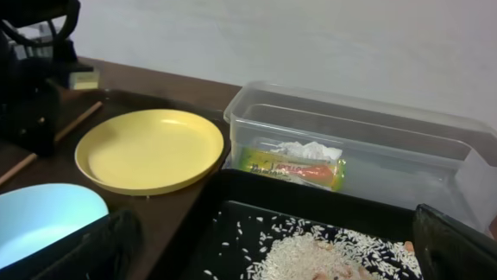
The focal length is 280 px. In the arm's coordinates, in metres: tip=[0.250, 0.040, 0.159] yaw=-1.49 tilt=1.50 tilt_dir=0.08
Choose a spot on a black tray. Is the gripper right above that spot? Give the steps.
Black tray: pixel (242, 194)
Spot straight below the gripper: below the picture
Error right in the picture ≈ -0.019 m
Error up in the picture ≈ 0.180 m
Picture right, in the arm's axes = (cos(yaw), sin(yaw)) = (cos(-1.49), sin(-1.49)) = (0.081, -0.997)
Picture up, in the arm's axes = (-sin(yaw), cos(yaw)) = (0.997, 0.081)
Move = error right × picture right + error up × picture up = -0.019 × (0.081, -0.997) + 0.180 × (0.997, 0.081) = (0.178, 0.034) m
Target = tip + move = (0.250, 0.040) + (0.178, 0.034) = (0.428, 0.074) m
Distance to move = √(0.178² + 0.034²) = 0.181 m
Lined up (within 0.02 m)? 0.181 ≥ 0.02, so no
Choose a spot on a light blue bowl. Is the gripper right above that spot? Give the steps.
Light blue bowl: pixel (42, 212)
Spot straight below the gripper: below the picture
Error right in the picture ≈ -0.200 m
Error up in the picture ≈ 0.122 m
Picture right, in the arm's axes = (cos(yaw), sin(yaw)) = (cos(-1.49), sin(-1.49)) = (0.081, -0.997)
Picture up, in the arm's axes = (-sin(yaw), cos(yaw)) = (0.997, 0.081)
Move = error right × picture right + error up × picture up = -0.200 × (0.081, -0.997) + 0.122 × (0.997, 0.081) = (0.105, 0.209) m
Target = tip + move = (0.250, 0.040) + (0.105, 0.209) = (0.355, 0.249) m
Distance to move = √(0.105² + 0.209²) = 0.234 m
Lined up (within 0.02 m)? 0.234 ≥ 0.02, so no
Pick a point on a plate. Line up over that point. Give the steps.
Plate: pixel (150, 151)
Spot straight below the gripper: below the picture
Error right in the picture ≈ -0.152 m
Error up in the picture ≈ 0.257 m
Picture right, in the arm's axes = (cos(yaw), sin(yaw)) = (cos(-1.49), sin(-1.49)) = (0.081, -0.997)
Picture up, in the arm's axes = (-sin(yaw), cos(yaw)) = (0.997, 0.081)
Move = error right × picture right + error up × picture up = -0.152 × (0.081, -0.997) + 0.257 × (0.997, 0.081) = (0.244, 0.172) m
Target = tip + move = (0.250, 0.040) + (0.244, 0.172) = (0.494, 0.212) m
Distance to move = √(0.244² + 0.172²) = 0.299 m
Already lined up (within 0.02 m)? 0.299 ≥ 0.02, so no
